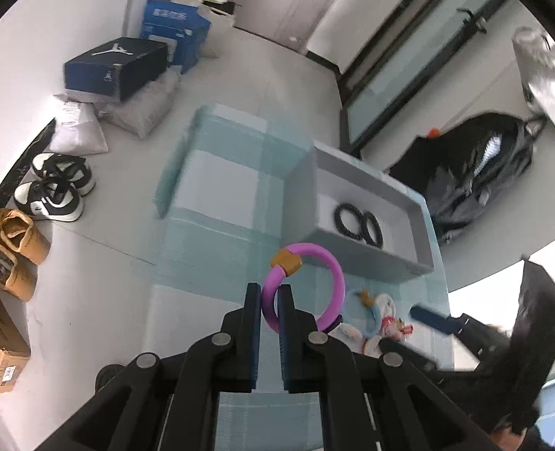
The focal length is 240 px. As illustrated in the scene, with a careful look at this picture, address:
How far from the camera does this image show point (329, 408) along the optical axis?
0.049 metres

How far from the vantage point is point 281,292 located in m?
0.111

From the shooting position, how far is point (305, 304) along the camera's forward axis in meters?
0.218

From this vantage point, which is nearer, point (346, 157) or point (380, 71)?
point (346, 157)

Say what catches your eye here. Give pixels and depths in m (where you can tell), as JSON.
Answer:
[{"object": "grey box", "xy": [369, 217], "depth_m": 0.301}, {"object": "purple ring", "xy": [309, 279]}]

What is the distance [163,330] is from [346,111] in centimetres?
151.8

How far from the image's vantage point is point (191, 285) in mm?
179

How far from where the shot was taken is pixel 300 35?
1682 mm

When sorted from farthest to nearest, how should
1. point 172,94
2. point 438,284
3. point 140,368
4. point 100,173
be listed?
point 172,94, point 100,173, point 438,284, point 140,368

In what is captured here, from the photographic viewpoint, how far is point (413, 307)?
214 millimetres

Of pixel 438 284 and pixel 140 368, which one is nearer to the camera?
pixel 140 368

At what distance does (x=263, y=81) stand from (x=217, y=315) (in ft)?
4.602

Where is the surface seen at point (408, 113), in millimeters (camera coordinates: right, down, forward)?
(554, -474, 830)

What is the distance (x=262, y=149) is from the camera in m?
0.285

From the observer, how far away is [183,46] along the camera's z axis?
2.647ft

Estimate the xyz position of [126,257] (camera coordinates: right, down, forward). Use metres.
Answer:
(-0.383, 0.080, 0.524)

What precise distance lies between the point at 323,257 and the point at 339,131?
4.405ft

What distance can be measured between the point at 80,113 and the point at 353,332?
892 millimetres
